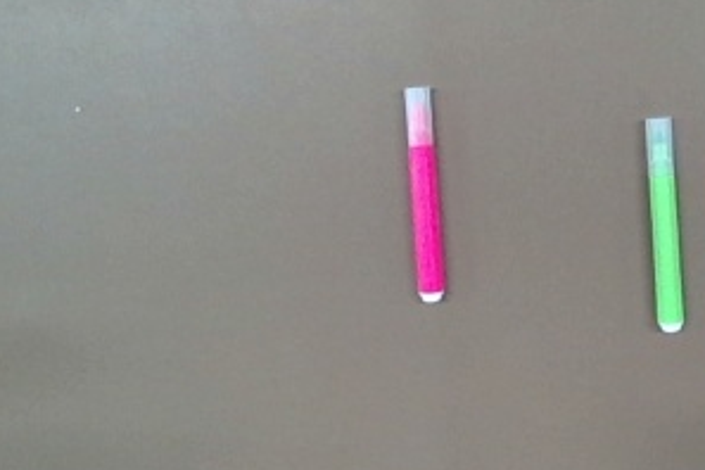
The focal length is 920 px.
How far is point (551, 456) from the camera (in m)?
0.600
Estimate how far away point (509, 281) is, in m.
0.584
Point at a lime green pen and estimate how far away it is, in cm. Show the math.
Pixel: (668, 226)
Edges: (659, 117), (671, 332)
Apparent size = sqrt((671 - 659)^2 + (332 - 117)^2) = 215 px
Actual size: about 13.4 cm
Depth = focal length * actual size / apparent size = 920 * 13.4 / 215 = 57.3 cm
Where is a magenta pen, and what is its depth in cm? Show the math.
Pixel: (423, 195)
Edges: (417, 89), (433, 302)
Apparent size = sqrt((433 - 417)^2 + (302 - 89)^2) = 214 px
Actual size: about 13.3 cm
Depth = focal length * actual size / apparent size = 920 * 13.3 / 214 = 57.2 cm
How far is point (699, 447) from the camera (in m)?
0.593
